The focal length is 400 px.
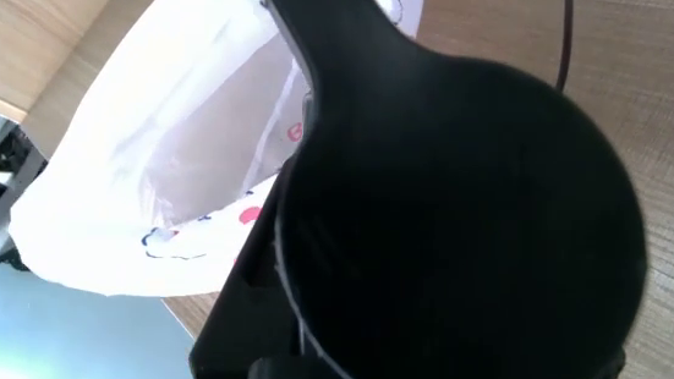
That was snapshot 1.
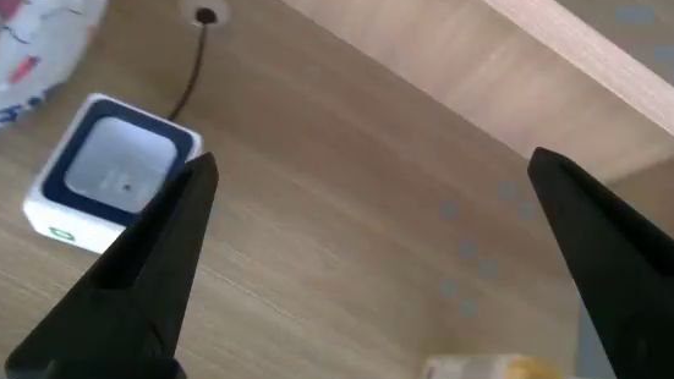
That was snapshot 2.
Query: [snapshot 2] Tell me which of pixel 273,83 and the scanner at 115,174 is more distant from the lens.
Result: The more distant is pixel 273,83.
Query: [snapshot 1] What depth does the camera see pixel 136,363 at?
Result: Pixel 136,363 sits about 1169mm away.
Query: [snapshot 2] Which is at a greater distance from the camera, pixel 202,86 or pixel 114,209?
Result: Probably pixel 202,86.
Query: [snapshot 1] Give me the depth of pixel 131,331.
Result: Somewhere near 1225mm.
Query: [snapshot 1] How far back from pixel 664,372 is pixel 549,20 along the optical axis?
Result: 103mm, approximately.
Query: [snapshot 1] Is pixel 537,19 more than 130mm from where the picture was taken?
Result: Yes.
